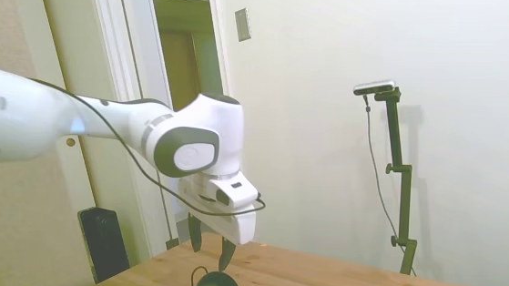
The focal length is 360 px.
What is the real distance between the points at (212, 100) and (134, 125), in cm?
14.0
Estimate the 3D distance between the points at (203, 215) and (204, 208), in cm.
1.7
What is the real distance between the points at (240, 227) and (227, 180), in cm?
8.7
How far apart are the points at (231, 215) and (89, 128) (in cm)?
27.5
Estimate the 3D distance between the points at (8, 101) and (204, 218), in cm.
39.3
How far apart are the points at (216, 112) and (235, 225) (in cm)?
20.4
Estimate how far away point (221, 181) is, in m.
0.643
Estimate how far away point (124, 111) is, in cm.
60.2
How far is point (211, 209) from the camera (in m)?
0.693
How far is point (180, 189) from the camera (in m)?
0.748
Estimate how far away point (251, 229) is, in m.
0.666
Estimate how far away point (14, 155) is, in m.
0.418
